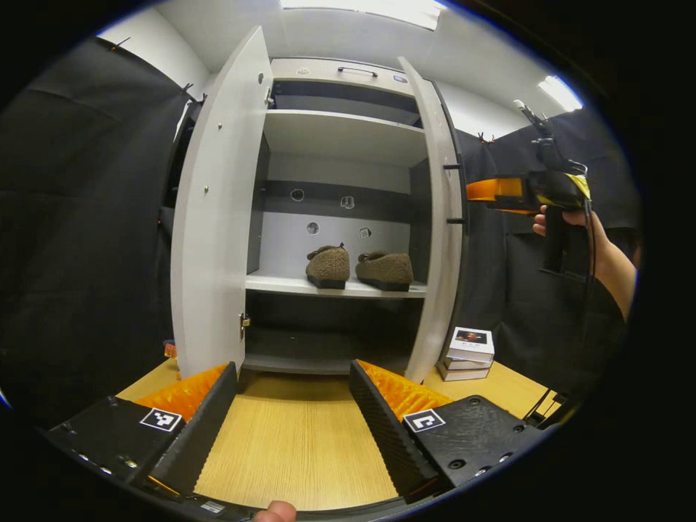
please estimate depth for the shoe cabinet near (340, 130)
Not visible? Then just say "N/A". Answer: 50.4 cm
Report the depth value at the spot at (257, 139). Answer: 38.7 cm
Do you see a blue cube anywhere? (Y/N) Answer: N
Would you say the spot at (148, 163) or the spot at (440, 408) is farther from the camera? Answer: the spot at (148, 163)
